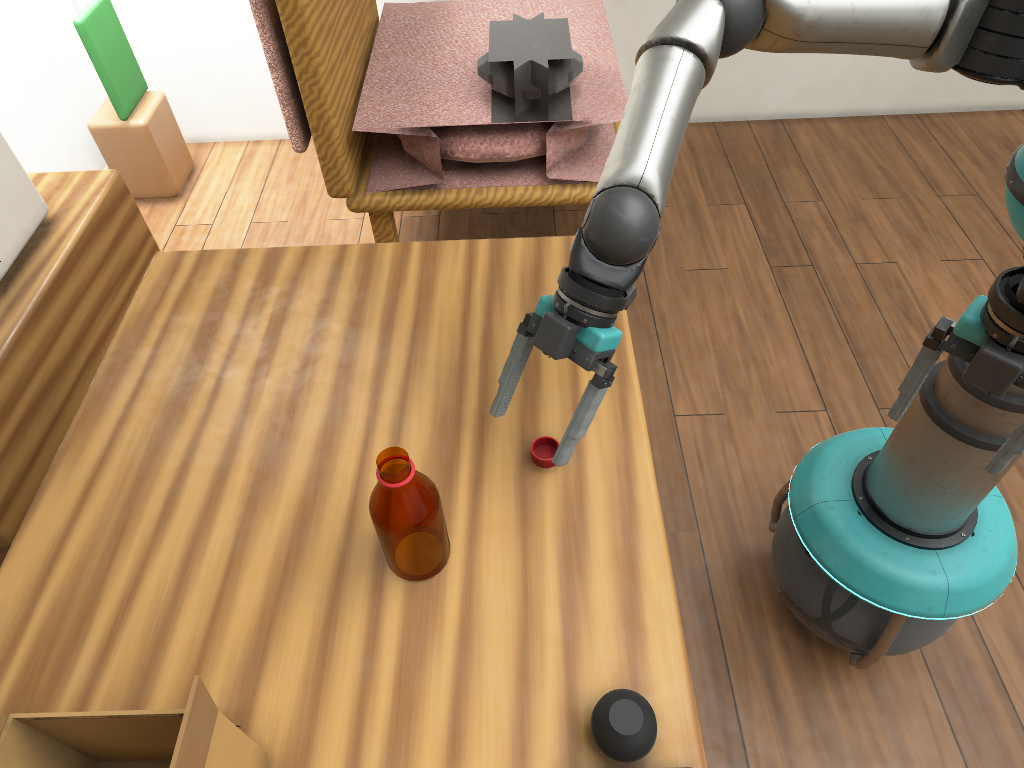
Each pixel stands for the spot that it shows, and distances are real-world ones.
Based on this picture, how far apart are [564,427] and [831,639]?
818 millimetres

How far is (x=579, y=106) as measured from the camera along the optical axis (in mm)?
1776

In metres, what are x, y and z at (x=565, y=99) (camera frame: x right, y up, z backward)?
(0.134, 0.714, -1.776)

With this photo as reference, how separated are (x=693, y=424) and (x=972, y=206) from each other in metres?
1.384

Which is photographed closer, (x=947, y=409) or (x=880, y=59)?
(x=947, y=409)

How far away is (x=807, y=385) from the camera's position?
186.9 centimetres

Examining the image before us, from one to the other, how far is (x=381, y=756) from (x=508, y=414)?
0.385 metres

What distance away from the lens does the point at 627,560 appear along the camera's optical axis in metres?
0.716

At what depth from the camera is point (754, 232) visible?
2.297m

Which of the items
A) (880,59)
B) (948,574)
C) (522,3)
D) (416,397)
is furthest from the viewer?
(880,59)

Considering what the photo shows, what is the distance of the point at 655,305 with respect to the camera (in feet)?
6.854

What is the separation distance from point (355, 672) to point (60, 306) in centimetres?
99.5

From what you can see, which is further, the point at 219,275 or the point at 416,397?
the point at 219,275

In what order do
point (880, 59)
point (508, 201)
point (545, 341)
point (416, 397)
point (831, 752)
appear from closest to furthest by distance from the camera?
point (545, 341) < point (416, 397) < point (831, 752) < point (508, 201) < point (880, 59)

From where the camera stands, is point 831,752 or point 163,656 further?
point 831,752

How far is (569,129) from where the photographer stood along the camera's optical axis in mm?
1816

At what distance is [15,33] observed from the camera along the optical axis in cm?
210.9

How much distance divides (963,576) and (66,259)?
1613mm

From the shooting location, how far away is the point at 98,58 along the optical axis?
215.4cm

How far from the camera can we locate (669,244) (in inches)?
89.46

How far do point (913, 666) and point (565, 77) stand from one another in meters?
1.496

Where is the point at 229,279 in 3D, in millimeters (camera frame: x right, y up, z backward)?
(-409, 151, -1026)

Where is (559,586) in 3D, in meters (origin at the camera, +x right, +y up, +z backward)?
(0.047, -0.200, -0.701)
